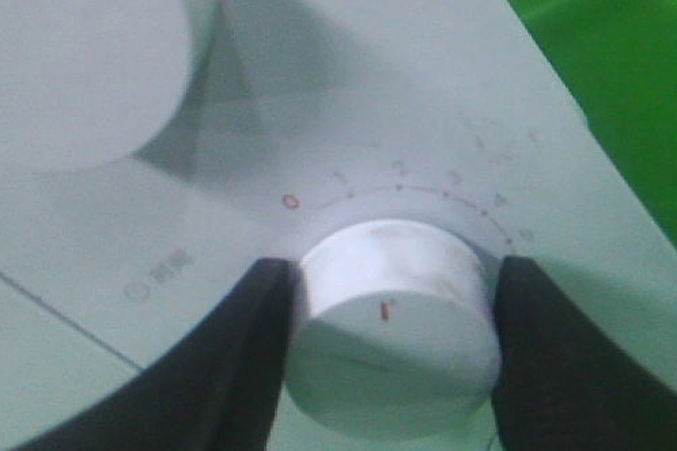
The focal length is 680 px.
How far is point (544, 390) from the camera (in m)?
0.09
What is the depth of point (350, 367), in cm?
10.7
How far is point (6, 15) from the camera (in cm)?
8.0
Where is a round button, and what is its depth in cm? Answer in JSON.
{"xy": [396, 351], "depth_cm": 10.6}
